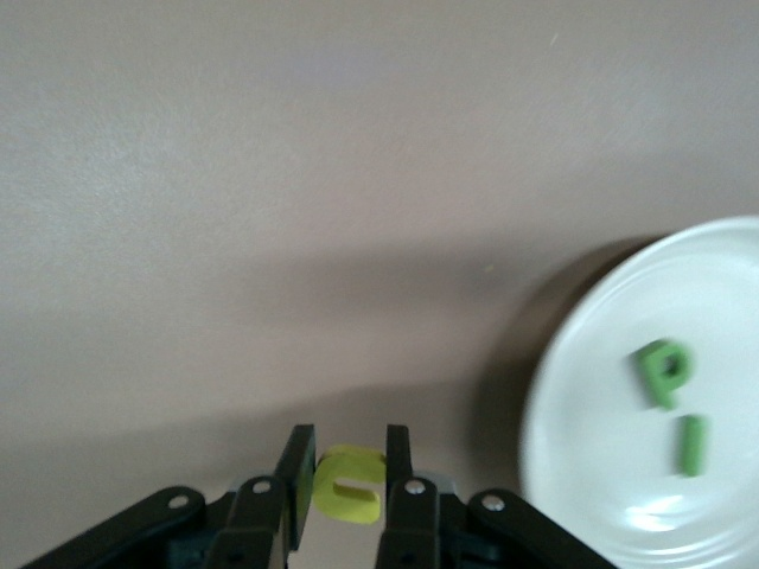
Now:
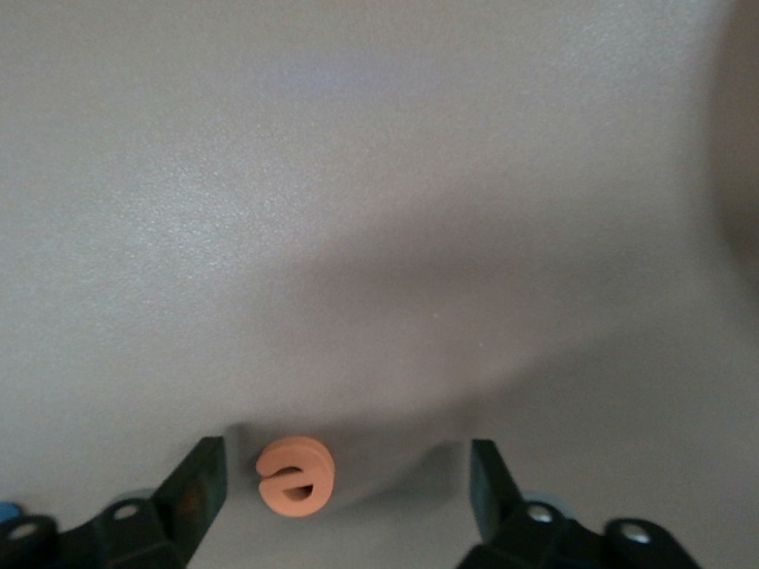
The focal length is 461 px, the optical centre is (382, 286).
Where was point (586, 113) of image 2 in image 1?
[398, 364]
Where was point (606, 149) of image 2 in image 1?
[405, 391]
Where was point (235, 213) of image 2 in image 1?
[130, 371]
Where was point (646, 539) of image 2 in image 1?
on the gripper
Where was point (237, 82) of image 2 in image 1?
[156, 280]
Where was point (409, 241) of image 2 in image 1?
[254, 420]
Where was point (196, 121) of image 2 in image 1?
[116, 298]
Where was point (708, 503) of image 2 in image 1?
out of view
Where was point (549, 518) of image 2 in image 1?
on the gripper
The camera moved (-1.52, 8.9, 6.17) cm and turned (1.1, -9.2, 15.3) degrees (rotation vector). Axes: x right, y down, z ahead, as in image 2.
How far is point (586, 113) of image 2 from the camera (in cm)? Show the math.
Same point in image 1: (398, 364)
Lens distortion: small
With the camera's turn undone = (398, 364) rotated by (-1.1, 9.2, -15.3) degrees = (494, 358)
Disparity in y = 358 - 113 = 245 px
Pixels from centre = 358 - 286 = 72 px
Depth = (focal length * move down - pixels from centre * move ahead) / disparity = (461 * 8.9 - 72 * 6.17) / 245 = (4102.9 - 444.24) / 245 = 3658.66 / 245 = 14.9 cm
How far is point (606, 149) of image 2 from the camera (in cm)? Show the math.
Same point in image 1: (405, 391)
Lens distortion: small
With the camera's turn undone = (405, 391) rotated by (-1.1, 9.2, -15.3) degrees = (509, 383)
Disparity in y = 383 - 149 = 234 px
Pixels from centre = 383 - 286 = 97 px
Depth = (focal length * move down - pixels from centre * move ahead) / disparity = (461 * 8.9 - 97 * 6.17) / 234 = (4102.9 - 598.49) / 234 = 3504.41 / 234 = 15.0 cm
